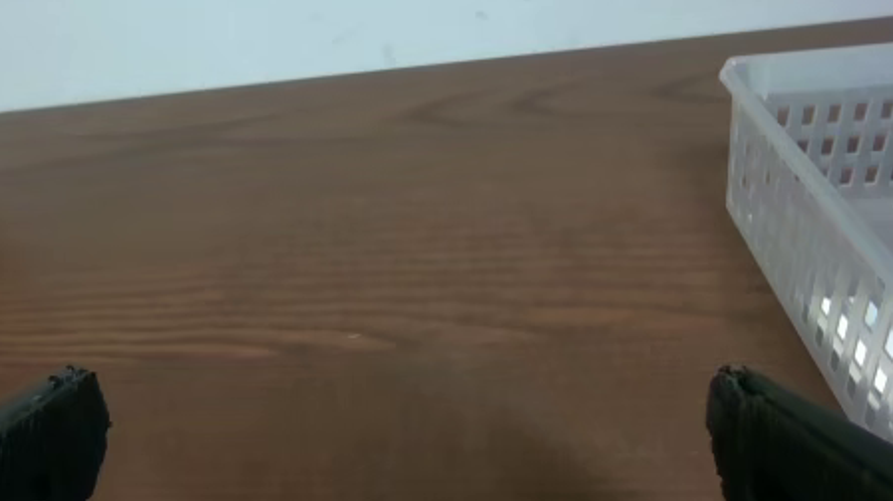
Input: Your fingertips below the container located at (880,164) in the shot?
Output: Yep.
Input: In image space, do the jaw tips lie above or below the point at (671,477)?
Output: Above.
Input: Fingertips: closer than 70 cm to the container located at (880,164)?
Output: Yep.
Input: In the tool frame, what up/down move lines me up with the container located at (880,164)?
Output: 8.0 cm down.
